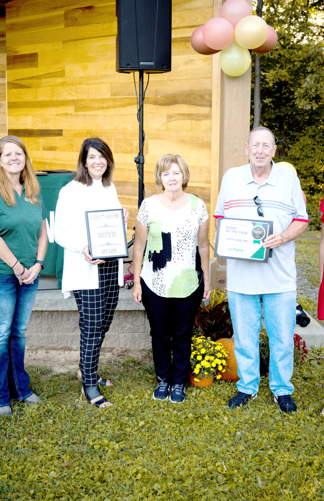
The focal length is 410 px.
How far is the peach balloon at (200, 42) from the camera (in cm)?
384.6
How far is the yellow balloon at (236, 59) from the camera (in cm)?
368.2
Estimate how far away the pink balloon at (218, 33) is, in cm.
354.9
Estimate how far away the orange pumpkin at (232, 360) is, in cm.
318.0
